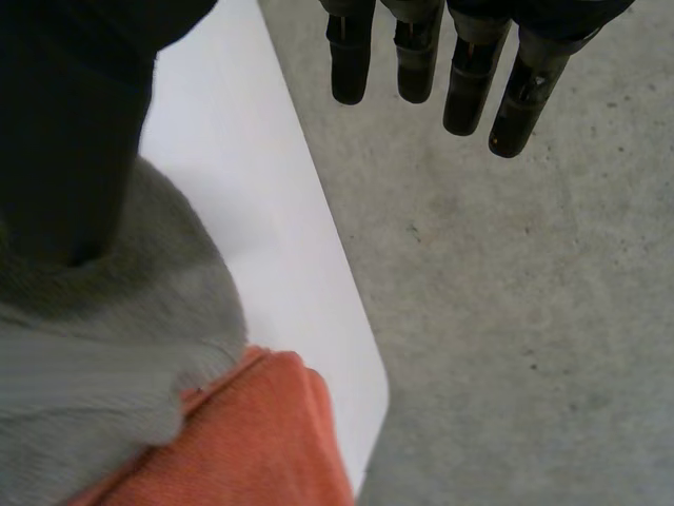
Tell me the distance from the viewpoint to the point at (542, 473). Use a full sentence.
The distance from the camera to the point at (542, 473) comes out to 596 millimeters.
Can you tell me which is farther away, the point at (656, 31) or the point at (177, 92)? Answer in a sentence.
Comparing the point at (177, 92) and the point at (656, 31), the more distant object is the point at (656, 31).
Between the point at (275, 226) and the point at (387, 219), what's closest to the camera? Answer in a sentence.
Weighing the point at (275, 226) against the point at (387, 219) for camera distance, the nearer is the point at (275, 226).
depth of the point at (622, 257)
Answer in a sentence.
The distance between the lens and the point at (622, 257) is 499 millimeters.
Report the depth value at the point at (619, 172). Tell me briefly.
The point at (619, 172) sits 481 millimeters from the camera.
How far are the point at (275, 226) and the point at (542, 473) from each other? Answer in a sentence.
The actual distance between the point at (275, 226) and the point at (542, 473) is close to 529 millimeters.
